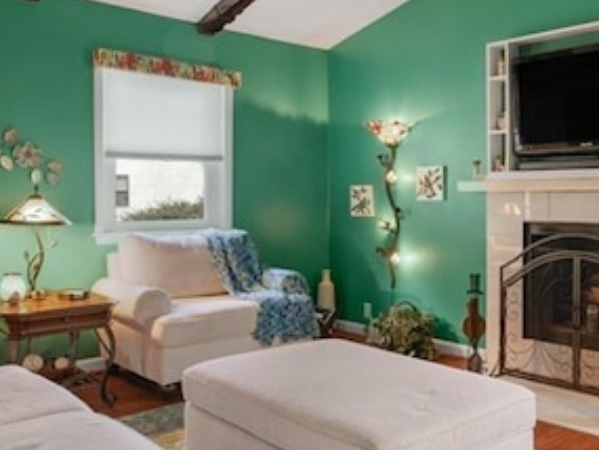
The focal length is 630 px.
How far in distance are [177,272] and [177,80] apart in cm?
149

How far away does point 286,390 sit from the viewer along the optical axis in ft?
7.31

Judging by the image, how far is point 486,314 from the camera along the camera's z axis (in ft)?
13.9

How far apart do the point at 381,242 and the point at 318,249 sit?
720 mm

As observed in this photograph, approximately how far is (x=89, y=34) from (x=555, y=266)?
3473 mm

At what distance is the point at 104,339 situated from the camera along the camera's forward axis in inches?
171

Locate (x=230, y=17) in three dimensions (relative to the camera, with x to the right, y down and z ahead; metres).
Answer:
(-0.48, -1.53, 4.76)

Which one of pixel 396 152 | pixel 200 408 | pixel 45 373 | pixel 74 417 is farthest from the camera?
pixel 396 152

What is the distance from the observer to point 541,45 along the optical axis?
3.94 metres

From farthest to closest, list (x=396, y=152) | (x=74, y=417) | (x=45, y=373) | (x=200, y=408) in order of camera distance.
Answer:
(x=396, y=152) → (x=45, y=373) → (x=200, y=408) → (x=74, y=417)

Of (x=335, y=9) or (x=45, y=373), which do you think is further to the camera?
(x=335, y=9)

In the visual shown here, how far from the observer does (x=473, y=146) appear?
4.40 meters

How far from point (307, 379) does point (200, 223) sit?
3.03 metres

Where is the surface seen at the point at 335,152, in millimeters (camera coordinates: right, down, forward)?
(348, -651, 5646)

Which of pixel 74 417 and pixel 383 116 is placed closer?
pixel 74 417

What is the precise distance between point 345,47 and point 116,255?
2.55m

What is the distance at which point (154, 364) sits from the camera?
12.9 feet

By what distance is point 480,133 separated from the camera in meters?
4.35

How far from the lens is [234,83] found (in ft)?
16.9

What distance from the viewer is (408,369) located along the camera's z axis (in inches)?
95.3

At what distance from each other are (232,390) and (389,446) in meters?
0.72

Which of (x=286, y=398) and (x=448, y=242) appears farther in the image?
(x=448, y=242)

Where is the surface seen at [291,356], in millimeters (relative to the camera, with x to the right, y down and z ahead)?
(-17, 540, 2658)
